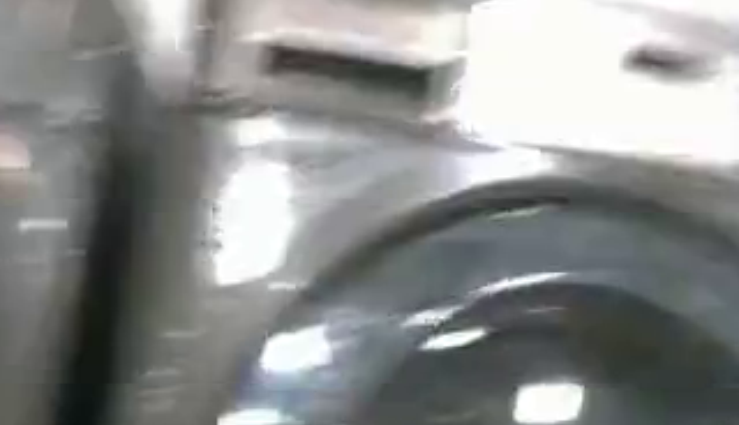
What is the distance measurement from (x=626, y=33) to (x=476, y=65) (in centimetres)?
11.5

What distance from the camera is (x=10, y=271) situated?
1.835 feet

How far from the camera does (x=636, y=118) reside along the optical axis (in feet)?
1.846

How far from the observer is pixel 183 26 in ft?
2.009

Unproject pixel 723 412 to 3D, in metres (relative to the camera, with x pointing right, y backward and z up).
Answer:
(0.275, -0.564, -0.154)

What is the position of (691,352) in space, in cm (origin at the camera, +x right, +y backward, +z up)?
(24.5, -56.0, -10.5)

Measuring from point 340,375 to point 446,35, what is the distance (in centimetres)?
26.2

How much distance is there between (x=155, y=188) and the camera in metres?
0.578

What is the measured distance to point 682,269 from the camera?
1.818 ft

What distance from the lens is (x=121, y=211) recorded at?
581mm

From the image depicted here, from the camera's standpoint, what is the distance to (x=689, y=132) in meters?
0.567

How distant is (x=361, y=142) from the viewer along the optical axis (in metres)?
0.577

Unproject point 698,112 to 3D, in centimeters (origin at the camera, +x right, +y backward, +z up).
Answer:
(24.7, -57.2, 7.4)

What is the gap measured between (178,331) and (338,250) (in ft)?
0.415

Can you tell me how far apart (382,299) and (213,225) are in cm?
13.3

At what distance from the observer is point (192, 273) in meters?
0.552

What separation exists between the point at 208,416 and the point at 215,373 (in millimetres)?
31

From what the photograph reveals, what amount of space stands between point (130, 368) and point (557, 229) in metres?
0.325
